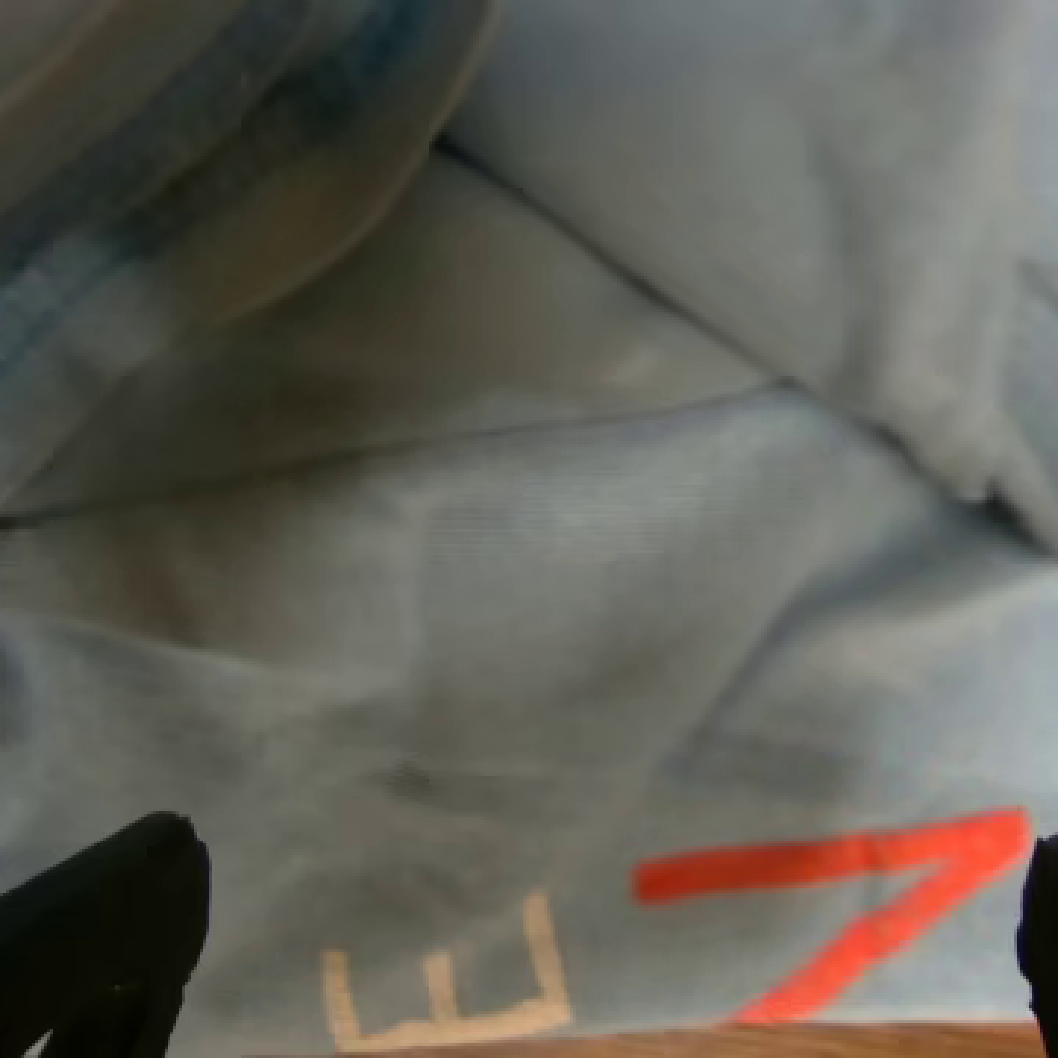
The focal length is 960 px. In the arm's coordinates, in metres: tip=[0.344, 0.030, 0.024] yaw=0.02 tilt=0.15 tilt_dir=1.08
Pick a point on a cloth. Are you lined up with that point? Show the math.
Cloth: at (739, 483)
Going straight down, the gripper lands at: (596, 706)
Offset right in the image ≈ 0.018 m
Offset up in the image ≈ 0.031 m
Image right, in the arm's axes = (cos(yaw), sin(yaw)) = (cos(0.02), sin(0.02)) = (1.000, 0.020)
Image up, in the arm's axes = (-sin(yaw), cos(yaw)) = (-0.020, 1.000)
Move = offset right × image right + offset up × image up = 0.018 × (1.000, 0.020) + 0.031 × (-0.020, 1.000) = (0.017, 0.031) m
New position = tip + move = (0.344, 0.030) + (0.017, 0.031) = (0.361, 0.061) m
Distance to move = √(0.017² + 0.031²) = 0.035 m
Lined up (within 0.02 m)? 0.035 ≥ 0.02, so no
